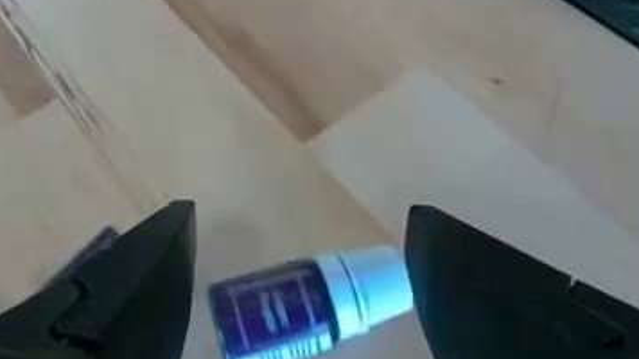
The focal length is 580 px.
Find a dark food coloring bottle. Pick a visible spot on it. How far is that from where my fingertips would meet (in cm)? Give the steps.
Where the fingertips would meet: pixel (312, 234), depth ≈ 11.0 cm
Dark food coloring bottle: pixel (293, 307), depth ≈ 13.3 cm
Ahead = object depth - fingertip depth = 13.3 - 11.0 = 2.3 cm
Right of the fingertips ≈ -0.2 cm
Down from the fingertips ≈ 2.1 cm
Straight-line distance = √(ahead² + right² + down²) = √(2.3² + (-0.2)² + 2.1²) = 3.1 cm
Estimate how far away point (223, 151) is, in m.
0.18
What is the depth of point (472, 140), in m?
0.18
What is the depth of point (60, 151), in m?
0.19
